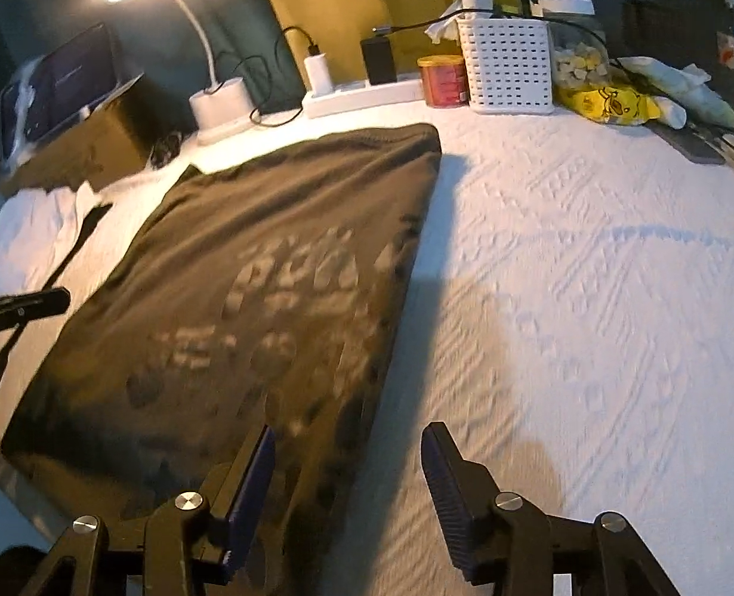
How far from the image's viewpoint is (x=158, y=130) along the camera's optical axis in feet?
1.787

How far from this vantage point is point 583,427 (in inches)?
5.09

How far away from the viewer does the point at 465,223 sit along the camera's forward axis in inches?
9.19

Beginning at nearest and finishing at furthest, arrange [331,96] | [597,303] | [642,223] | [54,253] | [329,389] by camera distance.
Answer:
[329,389], [597,303], [642,223], [54,253], [331,96]

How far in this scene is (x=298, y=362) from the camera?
0.164 meters

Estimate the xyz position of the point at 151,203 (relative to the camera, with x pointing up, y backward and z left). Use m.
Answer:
(0.116, -0.368, 0.247)

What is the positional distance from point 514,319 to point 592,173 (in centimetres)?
18.4

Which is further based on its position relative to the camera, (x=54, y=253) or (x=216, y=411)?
(x=54, y=253)

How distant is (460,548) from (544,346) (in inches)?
4.57

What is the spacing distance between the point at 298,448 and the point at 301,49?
0.525 meters

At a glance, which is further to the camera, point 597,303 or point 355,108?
point 355,108

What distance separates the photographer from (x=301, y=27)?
0.414 meters

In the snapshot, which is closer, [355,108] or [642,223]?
[642,223]

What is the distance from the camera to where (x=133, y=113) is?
0.474m

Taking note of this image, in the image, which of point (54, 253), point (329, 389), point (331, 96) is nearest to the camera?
point (329, 389)

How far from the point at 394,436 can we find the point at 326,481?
3.6 centimetres

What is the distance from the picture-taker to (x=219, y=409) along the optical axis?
15.2cm

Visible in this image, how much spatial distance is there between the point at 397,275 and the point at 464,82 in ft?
1.133

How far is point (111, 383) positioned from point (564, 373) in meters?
0.233

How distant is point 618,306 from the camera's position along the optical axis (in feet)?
0.546

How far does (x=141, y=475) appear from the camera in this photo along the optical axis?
0.433 feet

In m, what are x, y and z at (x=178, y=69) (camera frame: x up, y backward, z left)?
(0.381, -0.456, 0.293)

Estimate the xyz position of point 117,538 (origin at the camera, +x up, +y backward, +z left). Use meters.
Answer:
(-0.054, -0.056, 0.057)
